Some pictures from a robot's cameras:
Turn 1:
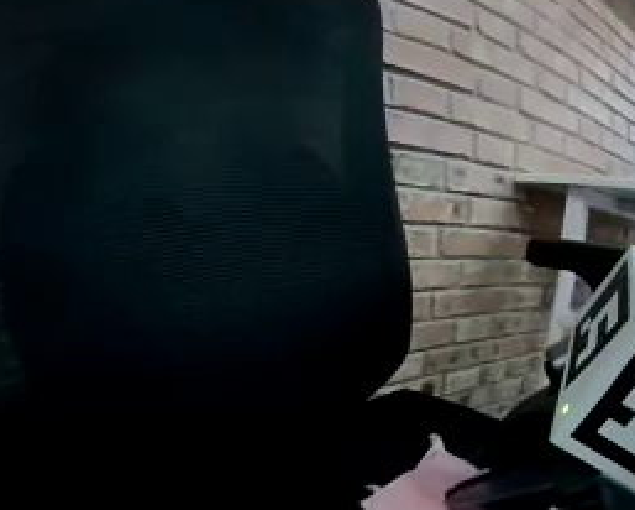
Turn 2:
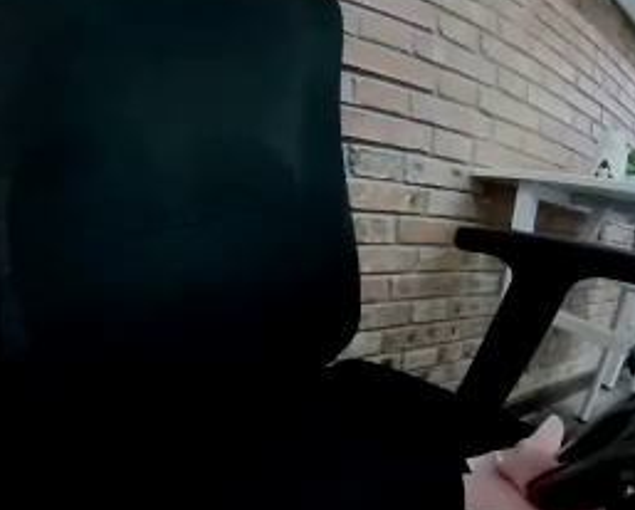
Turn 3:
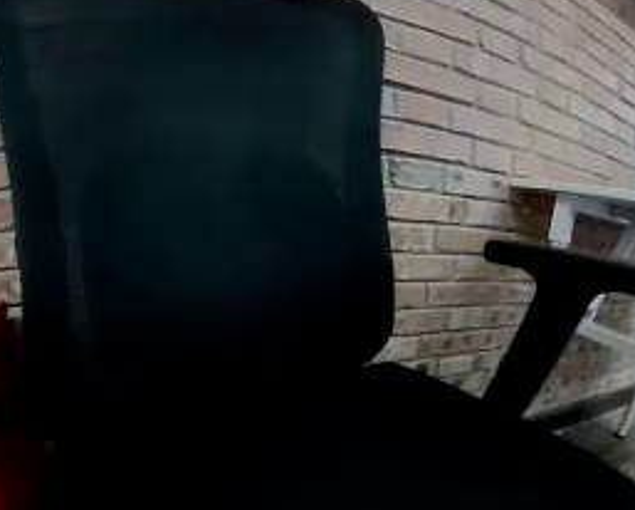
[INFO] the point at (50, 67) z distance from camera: 34.7 centimeters
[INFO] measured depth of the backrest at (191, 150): 40.9 centimeters
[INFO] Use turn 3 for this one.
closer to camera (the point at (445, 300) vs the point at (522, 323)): the point at (522, 323)
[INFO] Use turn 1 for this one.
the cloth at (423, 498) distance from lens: 23.2 centimeters
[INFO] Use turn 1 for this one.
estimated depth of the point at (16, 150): 23.6 centimeters
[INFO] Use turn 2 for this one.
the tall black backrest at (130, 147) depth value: 34.5 centimeters
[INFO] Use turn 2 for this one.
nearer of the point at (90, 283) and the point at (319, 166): the point at (90, 283)
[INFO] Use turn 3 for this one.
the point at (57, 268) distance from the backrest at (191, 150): 18.9 centimeters
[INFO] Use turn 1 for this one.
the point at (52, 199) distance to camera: 24.5 centimeters
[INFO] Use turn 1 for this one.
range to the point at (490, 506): 19.1 centimeters
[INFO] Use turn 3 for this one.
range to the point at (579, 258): 34.3 centimeters
